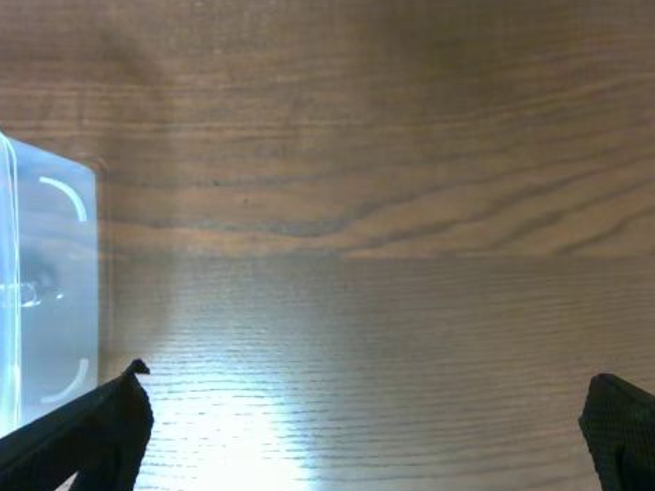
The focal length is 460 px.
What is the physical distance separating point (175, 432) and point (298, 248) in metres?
0.147

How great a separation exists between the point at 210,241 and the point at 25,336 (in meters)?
0.134

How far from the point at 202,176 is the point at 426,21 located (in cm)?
17.7

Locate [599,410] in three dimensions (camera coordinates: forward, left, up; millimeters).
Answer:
(85, -54, -33)

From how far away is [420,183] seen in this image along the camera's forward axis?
29.4cm

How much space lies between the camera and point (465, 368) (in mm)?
296

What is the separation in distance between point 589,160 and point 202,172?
0.837 ft

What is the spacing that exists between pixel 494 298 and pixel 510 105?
0.128 m

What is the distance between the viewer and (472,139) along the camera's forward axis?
29.1 centimetres

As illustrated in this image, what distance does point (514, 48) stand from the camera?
0.288 meters

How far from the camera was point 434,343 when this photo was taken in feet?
0.973

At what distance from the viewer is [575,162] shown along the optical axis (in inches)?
11.34

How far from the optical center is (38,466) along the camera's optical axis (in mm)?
68

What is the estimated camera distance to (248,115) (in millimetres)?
298

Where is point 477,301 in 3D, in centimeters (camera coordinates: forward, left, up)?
(29.4, -10.0, -3.7)

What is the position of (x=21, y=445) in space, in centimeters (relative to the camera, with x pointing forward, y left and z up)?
(6.7, 4.3, -2.8)

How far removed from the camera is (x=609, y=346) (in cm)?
29.1

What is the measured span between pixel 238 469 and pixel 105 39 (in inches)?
11.54

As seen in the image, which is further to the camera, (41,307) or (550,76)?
(41,307)
